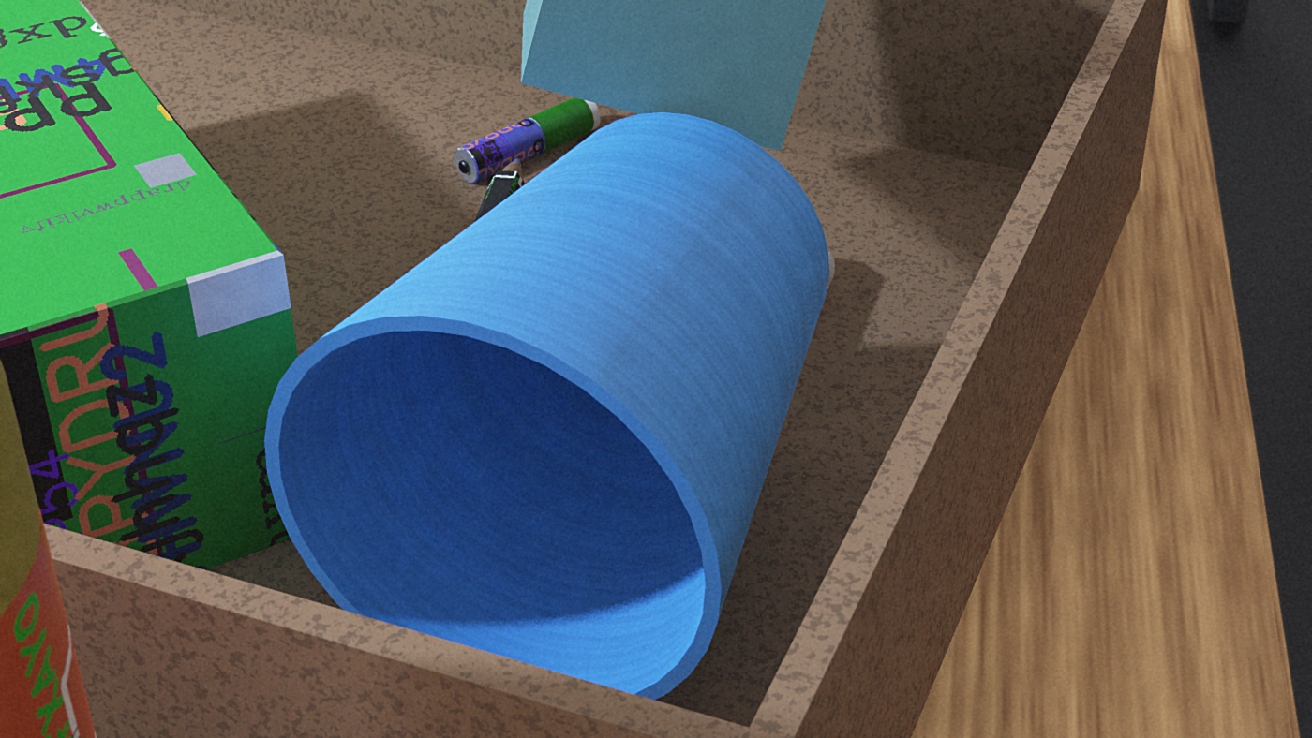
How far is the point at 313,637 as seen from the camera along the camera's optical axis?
1.028 feet

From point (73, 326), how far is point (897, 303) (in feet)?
0.69

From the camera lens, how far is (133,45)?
2.045ft

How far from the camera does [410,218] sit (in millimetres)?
543

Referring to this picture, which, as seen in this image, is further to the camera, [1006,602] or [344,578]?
[1006,602]

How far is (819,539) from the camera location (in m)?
0.44

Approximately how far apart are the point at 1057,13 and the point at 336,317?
7.89 inches

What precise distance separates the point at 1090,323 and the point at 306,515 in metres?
0.21

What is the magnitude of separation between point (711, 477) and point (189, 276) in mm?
112

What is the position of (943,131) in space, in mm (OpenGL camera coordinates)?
(79, 65, -562)

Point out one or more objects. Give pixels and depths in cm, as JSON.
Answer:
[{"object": "cup", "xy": [525, 459], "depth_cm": 43.6}]

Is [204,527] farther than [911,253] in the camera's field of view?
No

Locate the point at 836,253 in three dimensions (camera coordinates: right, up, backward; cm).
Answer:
(4.6, 3.0, -52.7)

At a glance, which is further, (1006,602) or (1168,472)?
(1168,472)

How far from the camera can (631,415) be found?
343 mm

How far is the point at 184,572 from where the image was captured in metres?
0.33

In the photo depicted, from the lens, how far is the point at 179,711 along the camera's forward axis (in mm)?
338

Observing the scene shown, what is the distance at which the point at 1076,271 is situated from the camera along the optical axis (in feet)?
1.55
